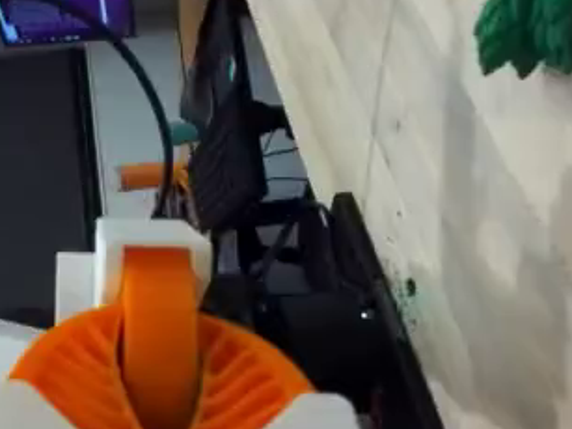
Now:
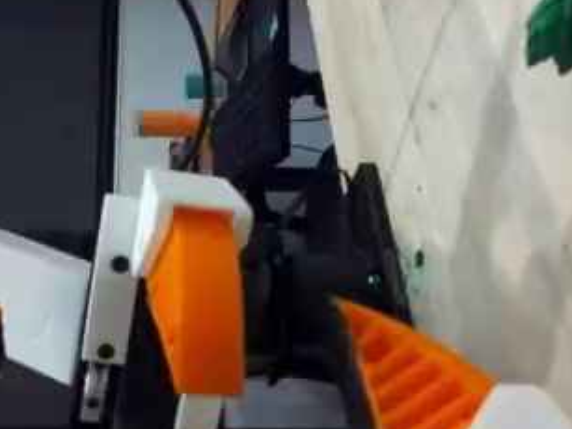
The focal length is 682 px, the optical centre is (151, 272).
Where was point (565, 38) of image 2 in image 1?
[518, 40]
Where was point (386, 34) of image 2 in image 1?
[339, 60]
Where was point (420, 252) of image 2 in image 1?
[410, 280]
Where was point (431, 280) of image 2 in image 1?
[426, 307]
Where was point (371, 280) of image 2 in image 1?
[365, 315]
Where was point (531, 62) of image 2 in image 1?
[487, 70]
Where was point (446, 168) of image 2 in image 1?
[421, 189]
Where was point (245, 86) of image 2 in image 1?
[214, 129]
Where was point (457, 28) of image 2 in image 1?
[408, 45]
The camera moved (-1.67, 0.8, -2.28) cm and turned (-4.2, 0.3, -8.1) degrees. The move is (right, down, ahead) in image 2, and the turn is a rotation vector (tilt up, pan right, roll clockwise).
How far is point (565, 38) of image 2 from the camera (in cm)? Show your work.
In image 1: (518, 40)
Lens distortion: small
Without the rotation = (518, 40) rotated by (4.2, -0.3, 8.1) degrees = (556, 39)
Shift in x = 556 - 565 = -9 px, too small to triangulate
Estimated depth ≈ 25.0 cm
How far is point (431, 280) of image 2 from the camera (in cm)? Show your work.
In image 1: (426, 307)
Lens distortion: small
Without the rotation = (426, 307) rotated by (4.2, -0.3, 8.1) degrees = (417, 295)
Shift in y = 295 - 280 = 15 px
Pixels from centre = 295 - 272 = 23 px
Depth = (focal length × move down - pixels from centre × move ahead) / shift = (682 × 0.8 - 23 × (-2.28)) / 15 = (545.6 - (-52.44)) / 15 = 598.04 / 15 = 39.9 cm
